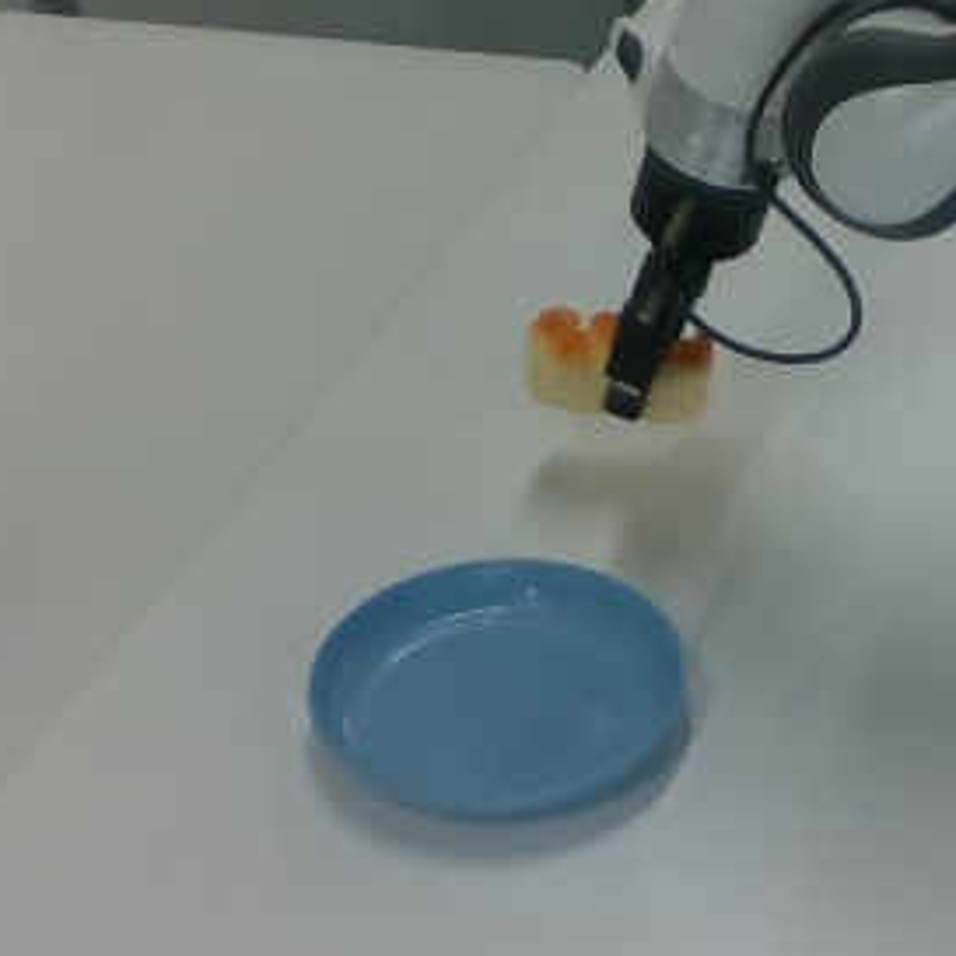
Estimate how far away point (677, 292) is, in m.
1.158
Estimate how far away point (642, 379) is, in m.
1.182
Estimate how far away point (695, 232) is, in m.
1.134
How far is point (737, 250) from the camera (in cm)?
114.8
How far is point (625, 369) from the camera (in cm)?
118.6
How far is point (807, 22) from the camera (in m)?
1.033
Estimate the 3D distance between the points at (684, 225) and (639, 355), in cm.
7.7
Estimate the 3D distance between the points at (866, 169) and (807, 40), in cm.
11.2
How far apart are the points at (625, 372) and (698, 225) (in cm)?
9.9
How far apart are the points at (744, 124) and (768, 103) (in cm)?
1.6
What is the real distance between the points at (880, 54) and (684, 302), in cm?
25.6
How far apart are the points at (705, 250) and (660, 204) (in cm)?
3.5
